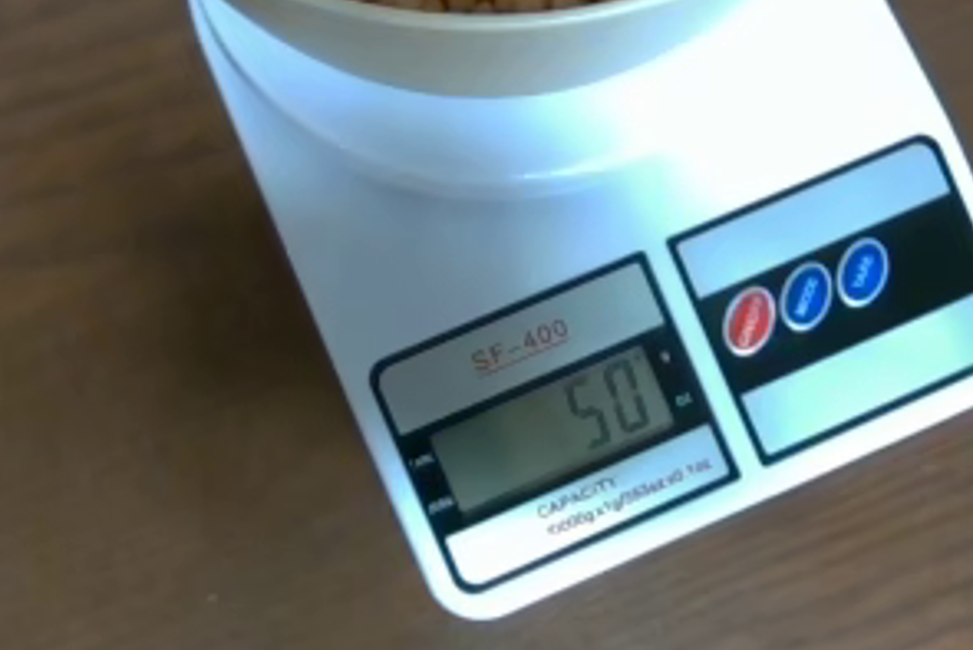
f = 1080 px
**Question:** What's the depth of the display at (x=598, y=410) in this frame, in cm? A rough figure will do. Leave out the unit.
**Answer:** 24

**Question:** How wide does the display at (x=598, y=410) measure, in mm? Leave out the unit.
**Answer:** 19

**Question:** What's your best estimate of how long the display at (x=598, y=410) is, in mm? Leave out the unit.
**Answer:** 51

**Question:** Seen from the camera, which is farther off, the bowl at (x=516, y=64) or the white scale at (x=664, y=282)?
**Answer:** white scale

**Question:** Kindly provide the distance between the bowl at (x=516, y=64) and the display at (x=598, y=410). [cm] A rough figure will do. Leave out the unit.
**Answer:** 9

